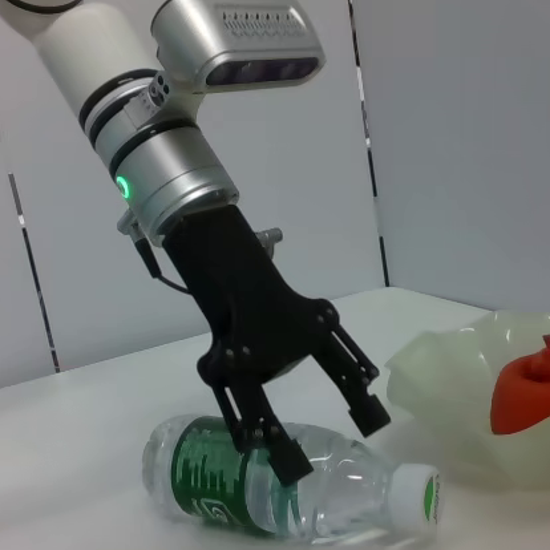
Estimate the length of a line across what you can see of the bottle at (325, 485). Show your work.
Physical size ≈ 18.3 cm
Endpoints: (142, 459), (441, 502)
Apparent size = √((441 - 142)² + (502 - 459)²) = 302 px
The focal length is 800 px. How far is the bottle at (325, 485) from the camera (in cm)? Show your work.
Distance from the camera = focal length × physical size / apparent size = 800 × 18.3 / 302 = 48.5 cm
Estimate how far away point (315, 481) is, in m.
0.43
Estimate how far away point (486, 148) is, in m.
0.78
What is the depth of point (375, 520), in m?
0.43
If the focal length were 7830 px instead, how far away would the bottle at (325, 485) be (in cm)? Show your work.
Distance from the camera = focal length × physical size / apparent size = 7830 × 18.3 / 302 = 474.5 cm
